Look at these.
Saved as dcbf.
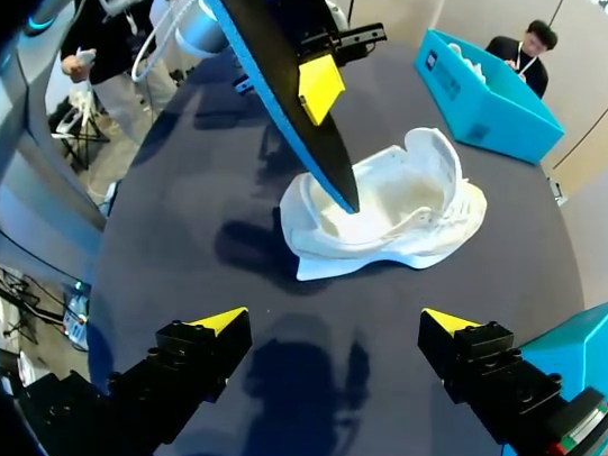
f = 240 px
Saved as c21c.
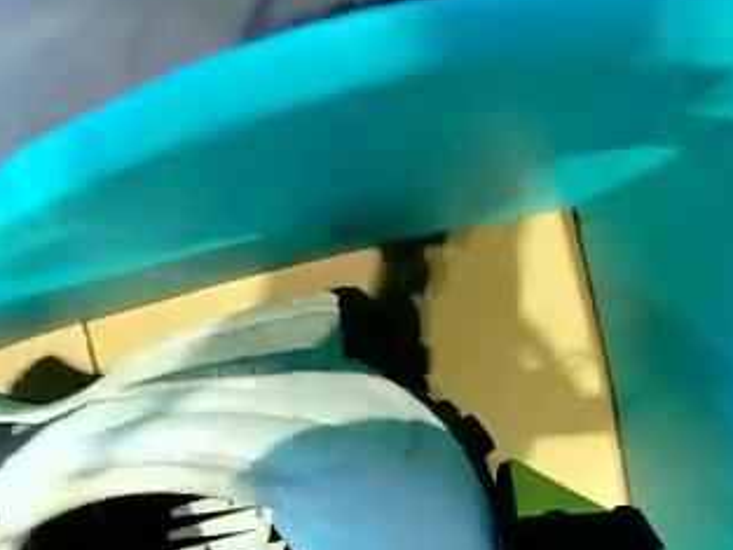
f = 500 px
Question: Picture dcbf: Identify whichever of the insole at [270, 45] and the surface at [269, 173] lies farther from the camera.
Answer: The surface at [269, 173]

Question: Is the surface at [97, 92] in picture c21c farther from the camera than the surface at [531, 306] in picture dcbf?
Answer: No

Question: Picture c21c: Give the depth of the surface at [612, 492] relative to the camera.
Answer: 16.6 cm

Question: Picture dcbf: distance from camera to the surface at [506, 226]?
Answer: 30.4 cm

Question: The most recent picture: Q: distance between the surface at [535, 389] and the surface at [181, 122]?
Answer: 15.9 cm

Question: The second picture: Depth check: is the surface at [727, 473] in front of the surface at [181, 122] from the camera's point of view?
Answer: No

